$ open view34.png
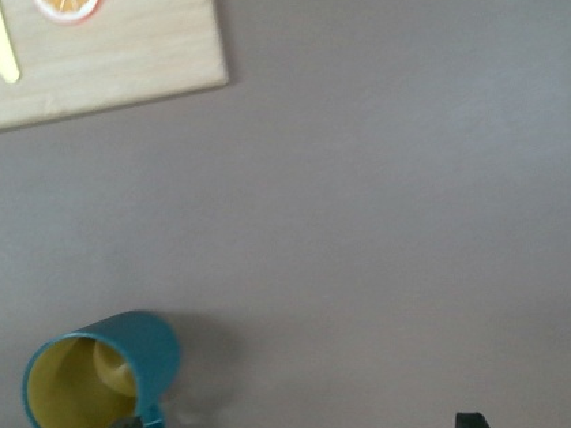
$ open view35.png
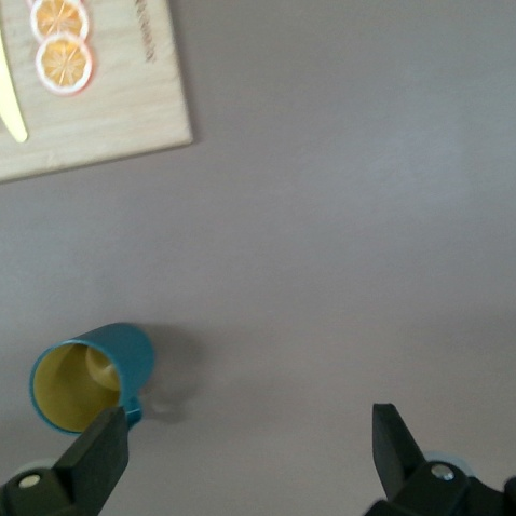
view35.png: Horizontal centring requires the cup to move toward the right.
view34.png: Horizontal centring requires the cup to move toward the right.
